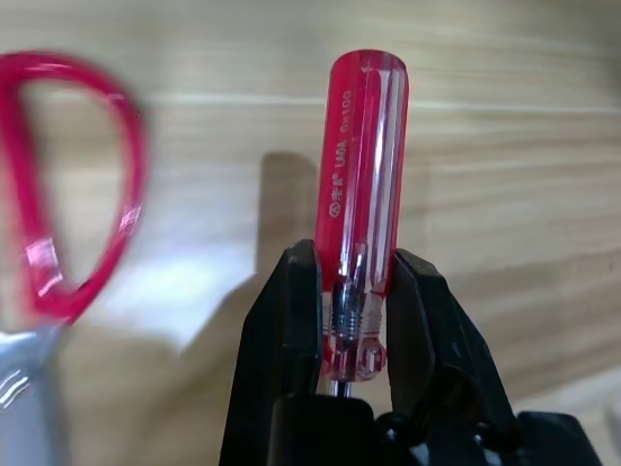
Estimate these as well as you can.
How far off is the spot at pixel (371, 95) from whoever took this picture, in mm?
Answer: 114 mm
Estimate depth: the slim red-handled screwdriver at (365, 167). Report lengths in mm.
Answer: 112 mm
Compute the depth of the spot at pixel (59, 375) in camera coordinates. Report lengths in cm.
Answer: 13.1 cm
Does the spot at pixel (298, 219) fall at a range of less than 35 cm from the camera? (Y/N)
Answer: Y
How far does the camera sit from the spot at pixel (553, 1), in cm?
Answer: 24.2 cm
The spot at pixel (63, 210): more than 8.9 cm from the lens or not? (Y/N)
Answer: Y
